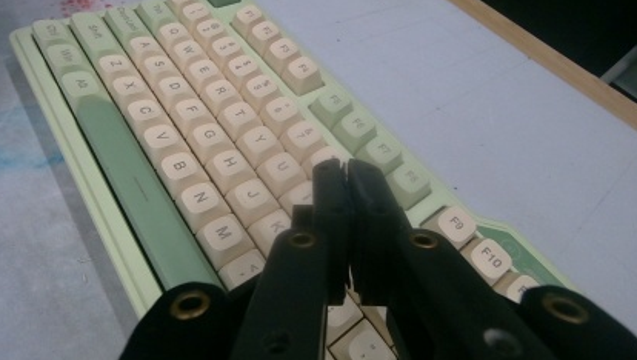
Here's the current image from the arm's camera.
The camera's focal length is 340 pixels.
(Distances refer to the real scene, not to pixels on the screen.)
**Give an estimate of the distance between the spot at (106, 76) and the spot at (19, 150).**
Roughly 5.7 cm

**depth from camera for the spot at (433, 170)**
Roughly 21.5 cm

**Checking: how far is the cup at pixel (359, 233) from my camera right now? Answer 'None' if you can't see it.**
None

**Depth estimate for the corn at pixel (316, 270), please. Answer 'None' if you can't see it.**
None

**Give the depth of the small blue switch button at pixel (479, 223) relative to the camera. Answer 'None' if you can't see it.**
None

**Is the keyboard at pixel (182, 148) nearer the camera than the spot at (605, 266) is? Return a boolean. Answer 'None' if you can't see it.**
True

